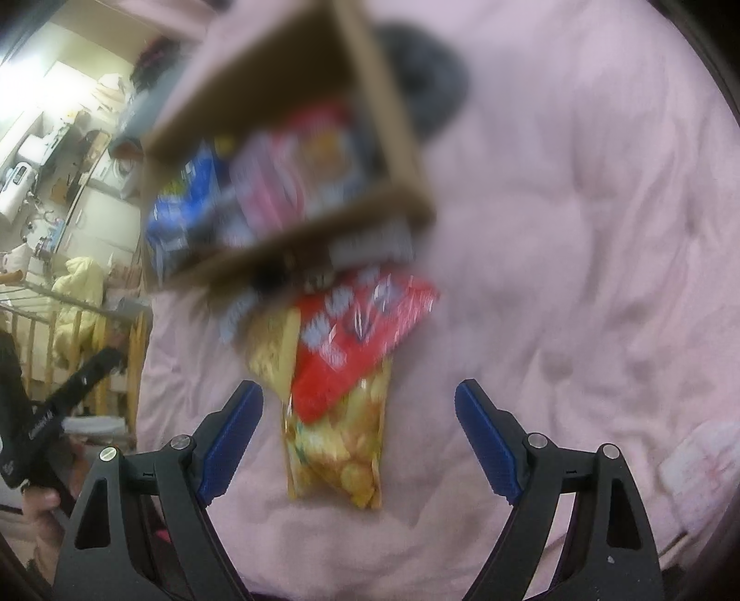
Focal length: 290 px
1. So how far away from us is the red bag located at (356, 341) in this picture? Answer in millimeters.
159 millimetres
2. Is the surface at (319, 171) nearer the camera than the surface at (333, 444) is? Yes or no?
no
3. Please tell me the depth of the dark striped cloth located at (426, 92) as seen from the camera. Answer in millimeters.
194 millimetres
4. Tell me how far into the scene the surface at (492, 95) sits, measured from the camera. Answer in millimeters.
186 millimetres
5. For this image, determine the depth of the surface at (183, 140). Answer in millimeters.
246 millimetres
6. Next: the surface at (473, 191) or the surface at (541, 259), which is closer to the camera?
the surface at (541, 259)
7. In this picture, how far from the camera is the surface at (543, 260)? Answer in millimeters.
150 millimetres
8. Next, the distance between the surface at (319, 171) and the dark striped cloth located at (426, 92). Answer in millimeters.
129 millimetres
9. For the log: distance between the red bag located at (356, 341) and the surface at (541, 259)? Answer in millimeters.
127 millimetres
